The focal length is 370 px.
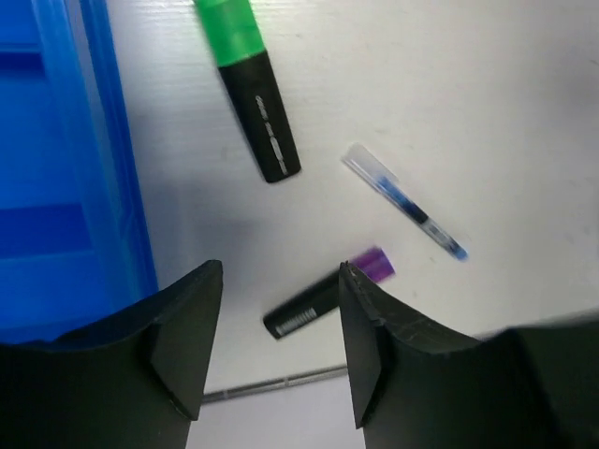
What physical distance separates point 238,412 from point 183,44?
289 mm

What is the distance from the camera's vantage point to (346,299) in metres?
0.12

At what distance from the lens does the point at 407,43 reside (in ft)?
0.71

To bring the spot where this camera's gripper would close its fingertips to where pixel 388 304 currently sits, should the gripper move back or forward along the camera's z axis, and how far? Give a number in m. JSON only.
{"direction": "back", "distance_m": 0.052}

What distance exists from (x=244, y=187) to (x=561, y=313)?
14.30 inches

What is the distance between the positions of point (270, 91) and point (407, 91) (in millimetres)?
91

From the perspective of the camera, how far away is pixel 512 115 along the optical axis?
0.26m

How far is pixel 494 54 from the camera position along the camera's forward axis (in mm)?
234

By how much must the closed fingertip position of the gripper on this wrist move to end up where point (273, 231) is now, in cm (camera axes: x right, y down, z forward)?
(-0.7, -1.4, 10.3)

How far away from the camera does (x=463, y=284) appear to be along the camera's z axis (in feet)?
1.06

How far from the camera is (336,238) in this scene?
0.876ft

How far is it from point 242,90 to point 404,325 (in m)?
0.15

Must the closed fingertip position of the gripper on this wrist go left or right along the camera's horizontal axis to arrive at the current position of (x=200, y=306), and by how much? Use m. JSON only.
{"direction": "left", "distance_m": 0.024}

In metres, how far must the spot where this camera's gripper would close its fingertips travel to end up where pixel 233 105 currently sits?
0.10

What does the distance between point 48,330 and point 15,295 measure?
0.03 metres

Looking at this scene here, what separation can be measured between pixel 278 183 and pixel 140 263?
98mm

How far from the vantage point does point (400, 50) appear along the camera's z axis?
0.716 ft

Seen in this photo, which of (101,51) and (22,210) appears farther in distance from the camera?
(22,210)

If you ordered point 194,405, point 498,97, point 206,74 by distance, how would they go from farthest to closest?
point 498,97 > point 206,74 > point 194,405

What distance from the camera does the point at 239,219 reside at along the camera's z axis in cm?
24.2

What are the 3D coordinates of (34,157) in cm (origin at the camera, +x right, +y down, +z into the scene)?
(-13.7, -3.7, 19.3)

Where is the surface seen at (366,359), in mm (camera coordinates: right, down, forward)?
(18, 32, 90)

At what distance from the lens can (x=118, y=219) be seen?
14.3cm

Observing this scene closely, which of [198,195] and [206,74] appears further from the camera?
[198,195]

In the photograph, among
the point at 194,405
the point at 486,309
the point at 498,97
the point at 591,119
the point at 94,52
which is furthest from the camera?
the point at 486,309

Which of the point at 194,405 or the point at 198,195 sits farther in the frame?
the point at 198,195

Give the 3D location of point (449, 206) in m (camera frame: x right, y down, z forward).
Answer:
(0.120, -0.017, 0.280)
